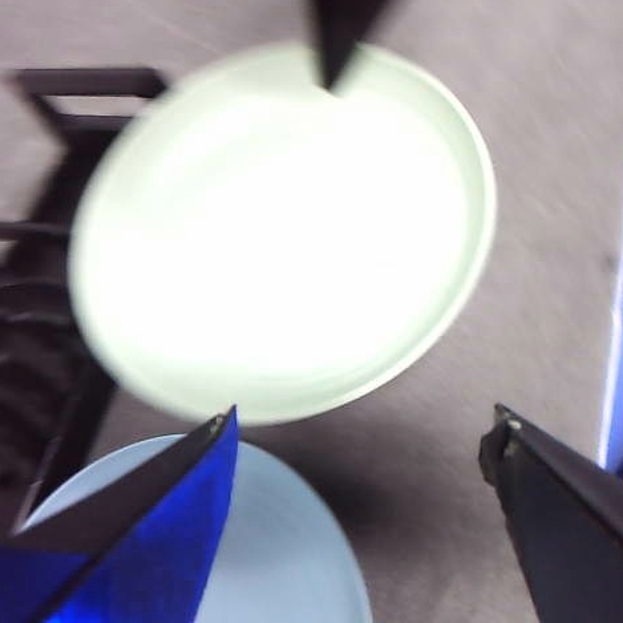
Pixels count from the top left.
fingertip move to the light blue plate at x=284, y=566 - 1.5 in to the left, 5.8 in down and 4.4 in forward.
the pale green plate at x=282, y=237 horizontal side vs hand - Left.
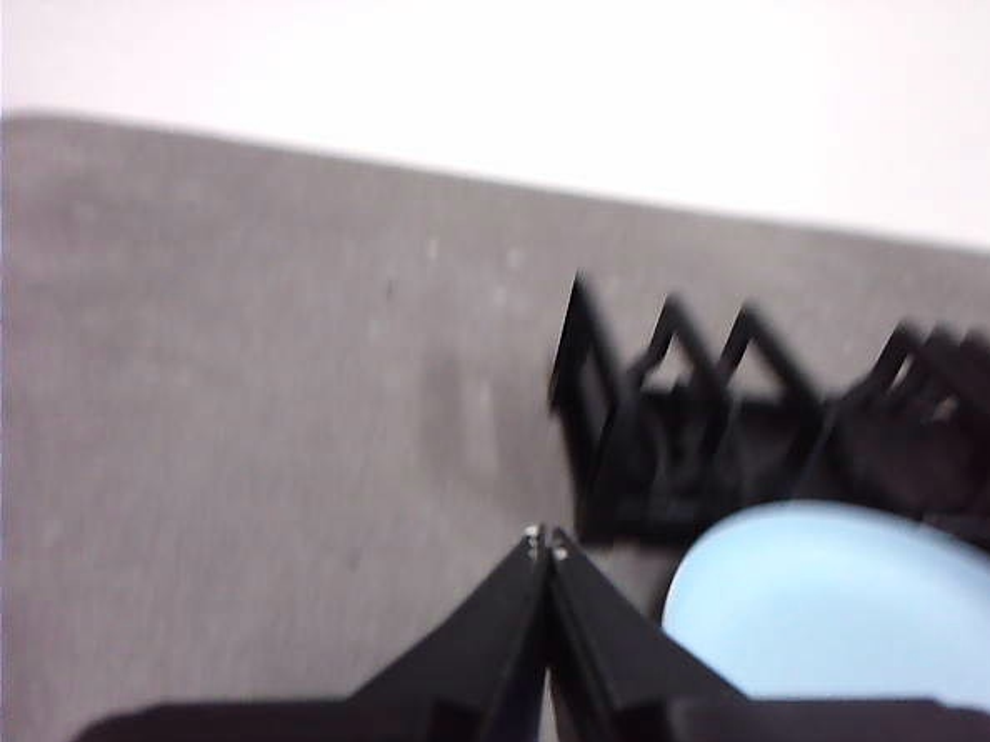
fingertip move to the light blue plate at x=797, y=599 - 4.5 in to the right, 5.3 in down and 7.0 in forward.
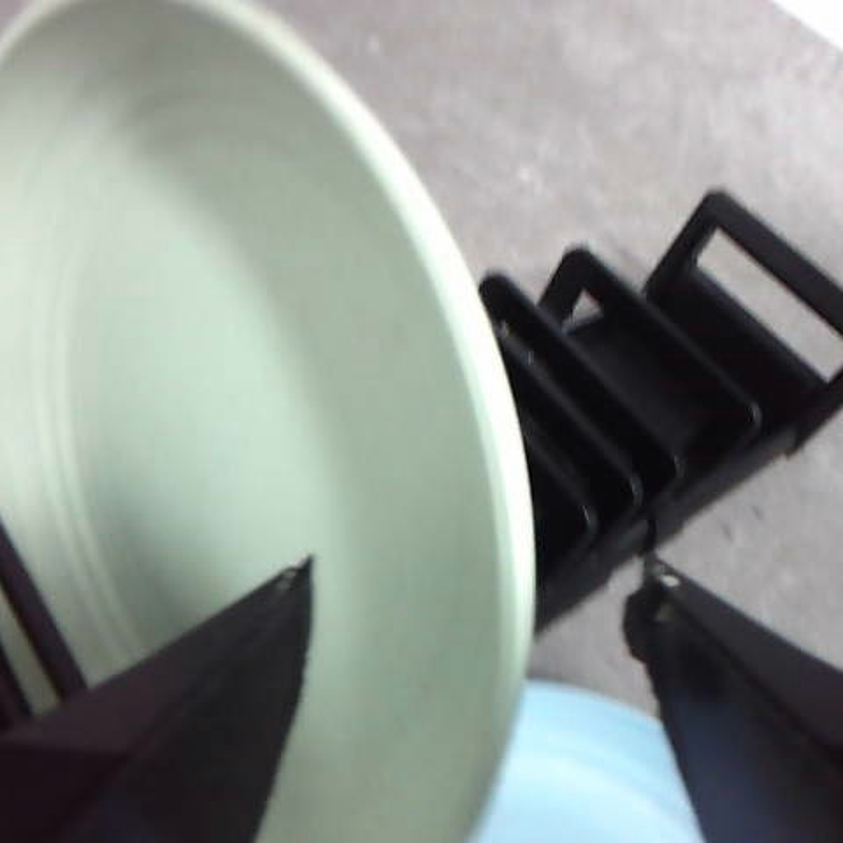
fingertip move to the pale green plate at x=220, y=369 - 2.4 in to the left, 0.7 in up and 2.6 in forward.
